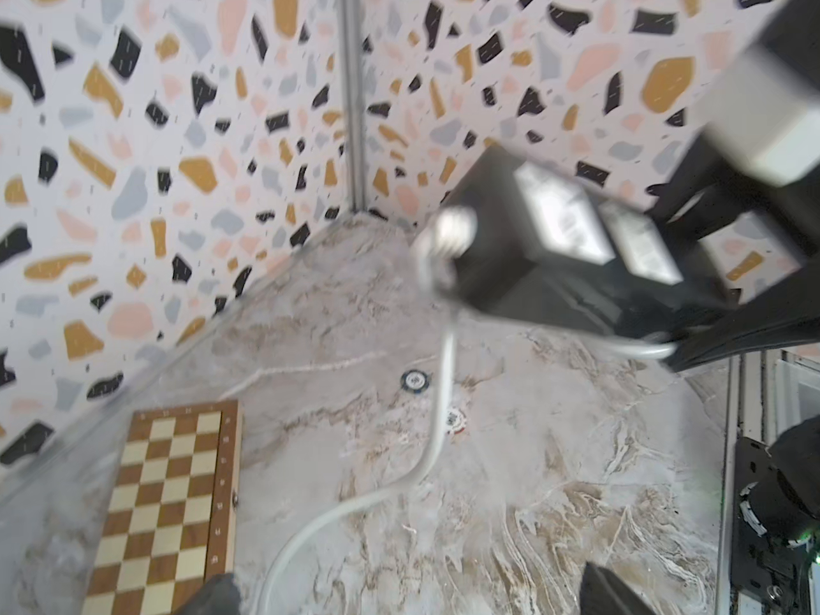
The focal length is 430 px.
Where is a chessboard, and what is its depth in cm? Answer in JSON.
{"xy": [166, 545], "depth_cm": 42.4}
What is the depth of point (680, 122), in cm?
58.5
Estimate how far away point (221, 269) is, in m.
0.680
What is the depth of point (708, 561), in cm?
46.9
